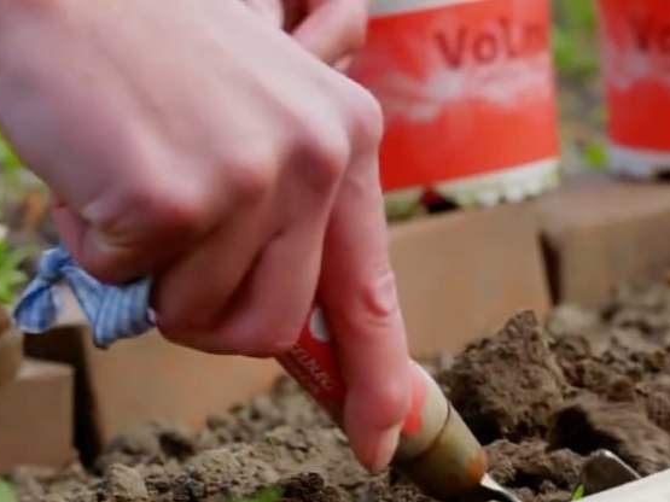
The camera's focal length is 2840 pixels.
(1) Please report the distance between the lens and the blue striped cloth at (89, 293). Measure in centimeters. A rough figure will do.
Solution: 86 cm
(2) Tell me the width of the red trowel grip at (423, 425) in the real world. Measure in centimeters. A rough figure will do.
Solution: 3 cm
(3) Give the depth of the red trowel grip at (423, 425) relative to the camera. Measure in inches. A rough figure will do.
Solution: 35 in
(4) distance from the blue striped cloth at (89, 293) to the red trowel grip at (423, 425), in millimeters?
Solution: 112 mm
